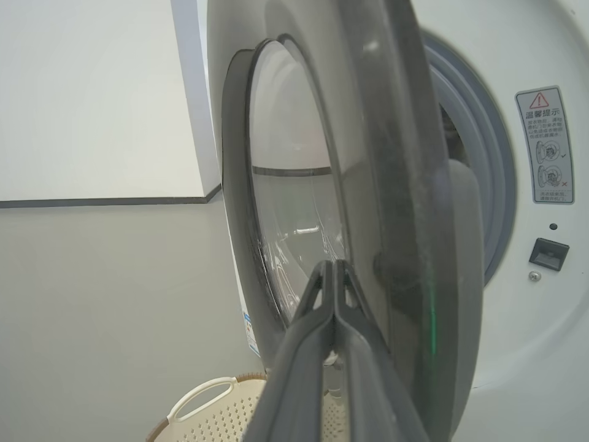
- Would point column 172, row 185 be farther from the viewpoint than point column 485, row 108? Write 1 for yes and 0 for no.
= 1
- Would point column 194, row 365 be farther from the viewpoint than the grey-blue gasket seen at column 499, row 185? Write 1 for yes and 0 for no.
= 1
- Would point column 146, row 372 be farther from the viewpoint than point column 173, row 242? Write 1 for yes and 0 for no.
= 0
